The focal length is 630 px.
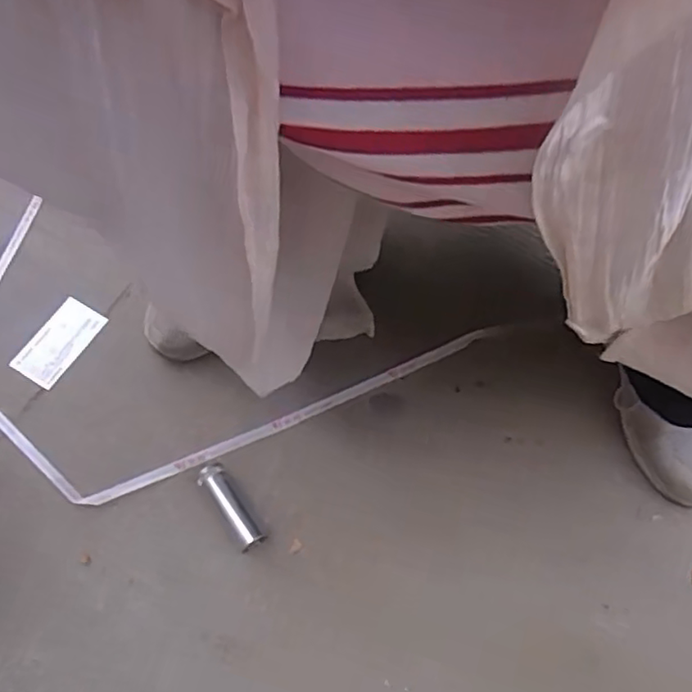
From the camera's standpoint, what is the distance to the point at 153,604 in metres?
0.491

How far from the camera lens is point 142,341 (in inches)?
23.72

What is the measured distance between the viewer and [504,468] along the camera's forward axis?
57.4cm

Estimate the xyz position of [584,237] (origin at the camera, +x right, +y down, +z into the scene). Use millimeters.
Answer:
(88, -38, 245)

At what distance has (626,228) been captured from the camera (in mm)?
234

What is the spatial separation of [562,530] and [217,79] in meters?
0.472

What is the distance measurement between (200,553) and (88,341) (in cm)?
24.1

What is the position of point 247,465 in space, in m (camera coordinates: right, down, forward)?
(-0.090, 0.111, 0.550)

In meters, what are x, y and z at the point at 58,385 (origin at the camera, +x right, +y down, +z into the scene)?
(-0.275, 0.040, 0.583)

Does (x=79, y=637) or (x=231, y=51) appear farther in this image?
(x=79, y=637)

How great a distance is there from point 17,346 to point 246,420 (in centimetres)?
24.0

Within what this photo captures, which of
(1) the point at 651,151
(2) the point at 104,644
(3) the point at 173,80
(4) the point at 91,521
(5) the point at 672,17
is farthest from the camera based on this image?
(4) the point at 91,521

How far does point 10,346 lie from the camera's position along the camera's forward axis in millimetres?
598

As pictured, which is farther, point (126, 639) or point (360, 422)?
point (360, 422)

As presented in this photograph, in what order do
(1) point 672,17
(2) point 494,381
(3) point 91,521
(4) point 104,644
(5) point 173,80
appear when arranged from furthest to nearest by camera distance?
(2) point 494,381
(3) point 91,521
(4) point 104,644
(5) point 173,80
(1) point 672,17

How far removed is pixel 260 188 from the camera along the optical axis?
24.9cm

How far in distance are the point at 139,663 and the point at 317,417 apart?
259 millimetres

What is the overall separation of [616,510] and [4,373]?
1.896 feet

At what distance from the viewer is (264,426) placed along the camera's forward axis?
1.868 feet

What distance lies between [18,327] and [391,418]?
14.82 inches

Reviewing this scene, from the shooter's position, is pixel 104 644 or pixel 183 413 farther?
pixel 183 413

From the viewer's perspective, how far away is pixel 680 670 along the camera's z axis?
49.1 centimetres

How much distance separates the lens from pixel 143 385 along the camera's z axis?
582 millimetres
